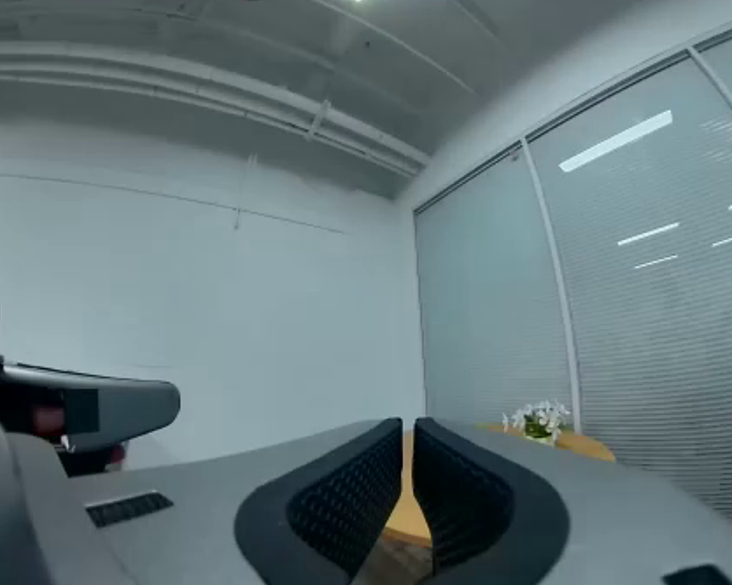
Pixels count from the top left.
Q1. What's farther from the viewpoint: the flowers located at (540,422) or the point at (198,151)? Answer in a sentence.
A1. The point at (198,151) sits farther back.

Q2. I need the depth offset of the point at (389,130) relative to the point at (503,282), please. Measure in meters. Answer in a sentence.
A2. The point at (389,130) sits 1.02 meters further back.

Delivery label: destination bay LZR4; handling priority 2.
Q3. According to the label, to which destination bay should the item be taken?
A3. The item should be taken to bay LZR4.

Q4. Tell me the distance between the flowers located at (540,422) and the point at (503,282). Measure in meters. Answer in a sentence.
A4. It's about 0.85 meters.

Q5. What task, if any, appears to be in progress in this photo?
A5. No clear task is visible.

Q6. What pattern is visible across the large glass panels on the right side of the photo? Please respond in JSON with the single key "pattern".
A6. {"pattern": "fine horizontal lines"}

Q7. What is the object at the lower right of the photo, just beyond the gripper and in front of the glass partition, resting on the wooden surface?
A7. It is a small arrangement of white flowers.

